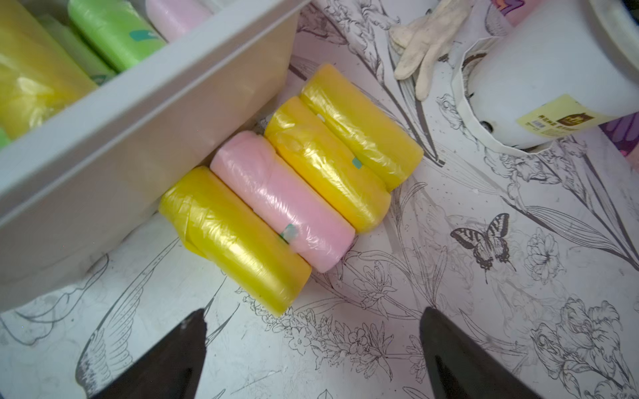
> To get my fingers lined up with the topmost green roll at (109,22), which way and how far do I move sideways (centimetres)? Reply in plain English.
Compared with the fingertips, the topmost green roll at (109,22) sits off to the side by 17.0 centimetres left.
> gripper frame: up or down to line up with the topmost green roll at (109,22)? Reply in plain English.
In the gripper frame, the vertical direction toward the topmost green roll at (109,22) is up.
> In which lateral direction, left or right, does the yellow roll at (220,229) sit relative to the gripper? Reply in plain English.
Relative to the gripper, the yellow roll at (220,229) is on the left.
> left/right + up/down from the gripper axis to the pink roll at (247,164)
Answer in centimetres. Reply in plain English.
Aligning the claw with the pink roll at (247,164) in the gripper frame takes 5.7 centimetres left and 2.7 centimetres up.
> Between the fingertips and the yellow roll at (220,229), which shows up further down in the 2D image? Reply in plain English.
The fingertips are further down in the 2D image.
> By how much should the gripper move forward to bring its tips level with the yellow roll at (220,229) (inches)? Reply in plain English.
Along the tool axis, the yellow roll at (220,229) sits beyond the tool tip by 3.1 inches.
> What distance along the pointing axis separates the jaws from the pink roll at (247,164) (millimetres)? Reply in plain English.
Only counting the approach direction, the pink roll at (247,164) is forward of the fingertip plane by 114 millimetres.
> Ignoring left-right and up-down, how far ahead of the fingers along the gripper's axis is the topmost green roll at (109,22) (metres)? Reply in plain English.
In the gripper's forward direction, the gap from the tips to the topmost green roll at (109,22) measures 0.161 metres.
